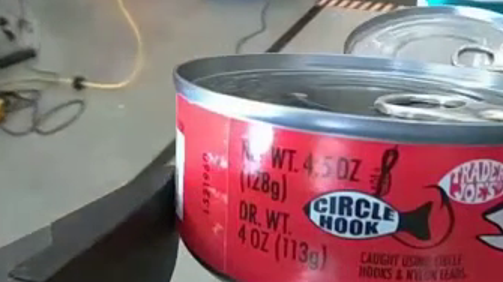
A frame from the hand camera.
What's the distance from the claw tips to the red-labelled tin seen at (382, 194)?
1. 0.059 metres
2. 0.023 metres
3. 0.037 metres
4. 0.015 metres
3
